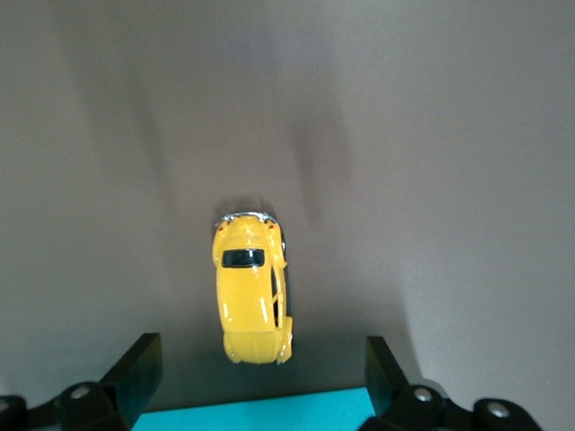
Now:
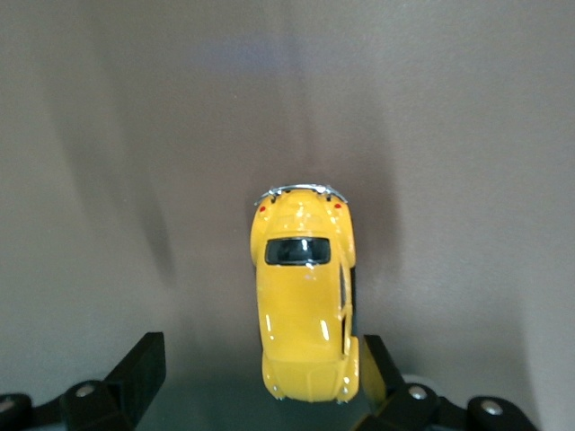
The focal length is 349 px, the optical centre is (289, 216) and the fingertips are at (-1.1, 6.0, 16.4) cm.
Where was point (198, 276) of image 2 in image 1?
[175, 273]
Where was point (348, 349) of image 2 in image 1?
[281, 324]
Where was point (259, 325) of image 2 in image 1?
[218, 312]
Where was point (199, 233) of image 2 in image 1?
[176, 242]
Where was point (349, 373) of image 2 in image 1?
[284, 342]
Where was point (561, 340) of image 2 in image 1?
[429, 313]
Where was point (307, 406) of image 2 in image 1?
[257, 367]
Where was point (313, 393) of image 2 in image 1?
[259, 357]
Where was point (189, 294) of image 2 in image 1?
[169, 287]
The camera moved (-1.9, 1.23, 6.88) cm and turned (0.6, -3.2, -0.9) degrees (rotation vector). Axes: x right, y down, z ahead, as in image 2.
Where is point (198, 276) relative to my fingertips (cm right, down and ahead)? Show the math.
Match in image 1: (175, 273)
Lens distortion: small
Without the rotation = (175, 273) rotated by (-0.6, 3.2, 0.9) degrees = (195, 274)
Parallax in x = 195 - 198 = -3 px, too small to triangulate
Depth: about 17.7 cm
Right of the camera = (x - centre x) * depth / focal length = (198 - 289) * 17.7 / 349 = -4.6 cm
Down from the camera = (y - centre y) * depth / focal length = (276 - 216) * 17.7 / 349 = 3.0 cm
From the fingertips = (right, down, depth) - fingertips = (-4.6, 3.0, 17.7) - (-1.1, 6.0, 16.4) = (-3.5, -3.0, 1.3) cm
If I closed now, would that point be between the fingertips? no
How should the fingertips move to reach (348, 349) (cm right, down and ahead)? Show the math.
Match in image 1: (281, 324)
Lens distortion: small
Without the rotation = (281, 324) rotated by (-0.6, 3.2, 0.9) degrees = (299, 328)
Parallax in x = 299 - 348 = -49 px
Pixels from centre = 299 - 289 = 10 px
Depth = (focal length * move right - pixels from centre * move ahead) / parallax = (349 * (-1.9) - 10 * 6.88) / (-49) = (-663.1 - 68.8) / (-49) = -731.9 / (-49) = 14.9 cm
Right of the camera = (x - centre x) * depth / focal length = (348 - 289) * 14.9 / 349 = 2.5 cm
Down from the camera = (y - centre y) * depth / focal length = (349 - 216) * 14.9 / 349 = 5.7 cm
From the fingertips = (right, down, depth) - fingertips = (2.5, 5.7, 14.9) - (-1.1, 6.0, 16.4) = (3.6, -0.3, -1.5) cm
If I closed now, would that point be between the fingertips? maybe
